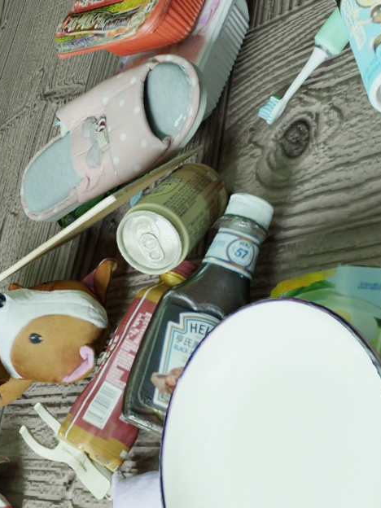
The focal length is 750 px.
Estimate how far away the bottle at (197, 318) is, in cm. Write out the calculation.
Edge pixels: (269, 204), (125, 419)
True span ~ 19.7 cm
Span in pixels = sqrt((269 - 125)**2 + (419 - 204)**2) = 259 px
Depth = focal length * true span / span in pixels = 750 * 19.7 / 259 = 57.0 cm
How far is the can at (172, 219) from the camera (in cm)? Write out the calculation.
Edge pixels: (126, 262), (217, 172)
True span ~ 10.6 cm
Span in pixels = sqrt((217 - 126)**2 + (262 - 172)**2) = 128 px
Depth = focal length * true span / span in pixels = 750 * 10.6 / 128 = 62.1 cm
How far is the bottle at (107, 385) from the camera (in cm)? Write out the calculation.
Edge pixels: (194, 264), (86, 453)
True span ~ 17.8 cm
Span in pixels = sqrt((194 - 86)**2 + (453 - 264)**2) = 218 px
Depth = focal length * true span / span in pixels = 750 * 17.8 / 218 = 61.2 cm
